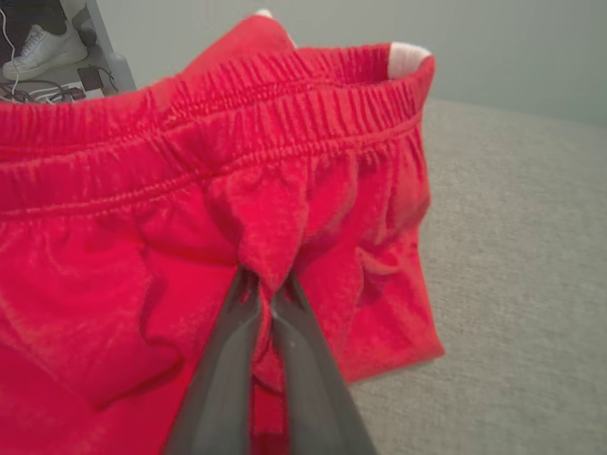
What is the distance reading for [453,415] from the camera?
10.4 centimetres

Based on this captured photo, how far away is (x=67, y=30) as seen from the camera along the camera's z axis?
1.140 metres

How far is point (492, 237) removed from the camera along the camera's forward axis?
158 millimetres

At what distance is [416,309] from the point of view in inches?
4.99

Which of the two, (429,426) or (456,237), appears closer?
(429,426)

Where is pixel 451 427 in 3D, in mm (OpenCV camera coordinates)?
(49, 66, 102)

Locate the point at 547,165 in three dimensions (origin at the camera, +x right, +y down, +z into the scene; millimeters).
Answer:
(151, -38, 204)

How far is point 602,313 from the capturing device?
134 mm

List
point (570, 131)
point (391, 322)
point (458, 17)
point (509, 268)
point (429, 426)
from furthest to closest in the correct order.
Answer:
point (458, 17) → point (570, 131) → point (509, 268) → point (391, 322) → point (429, 426)

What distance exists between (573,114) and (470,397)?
59.2cm

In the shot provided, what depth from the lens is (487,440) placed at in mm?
100

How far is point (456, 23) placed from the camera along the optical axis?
0.460m

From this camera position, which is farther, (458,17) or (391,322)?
(458,17)

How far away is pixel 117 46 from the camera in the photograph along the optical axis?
1.886ft

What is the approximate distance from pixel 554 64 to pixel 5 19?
1452mm

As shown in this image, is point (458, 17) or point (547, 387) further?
point (458, 17)

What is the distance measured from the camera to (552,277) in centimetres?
14.5

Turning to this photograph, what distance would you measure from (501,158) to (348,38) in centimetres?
38.9

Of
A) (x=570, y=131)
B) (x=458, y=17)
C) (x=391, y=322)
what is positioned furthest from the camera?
(x=458, y=17)

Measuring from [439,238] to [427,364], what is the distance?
6.4 centimetres

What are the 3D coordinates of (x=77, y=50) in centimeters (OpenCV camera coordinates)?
(-90.4, -71.5, 116.7)

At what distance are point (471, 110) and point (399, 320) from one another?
196 millimetres

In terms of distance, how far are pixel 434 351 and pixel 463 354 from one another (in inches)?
0.42
